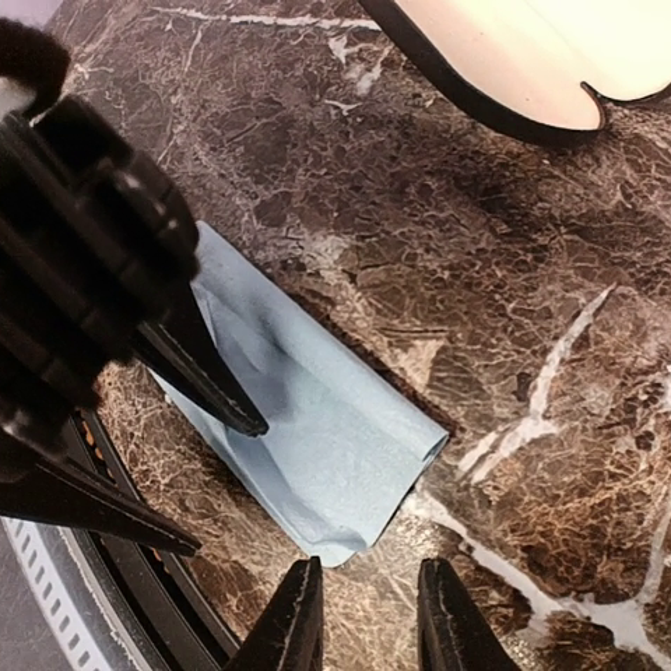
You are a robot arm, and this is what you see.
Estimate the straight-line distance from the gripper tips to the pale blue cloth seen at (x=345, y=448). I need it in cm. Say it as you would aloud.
six centimetres
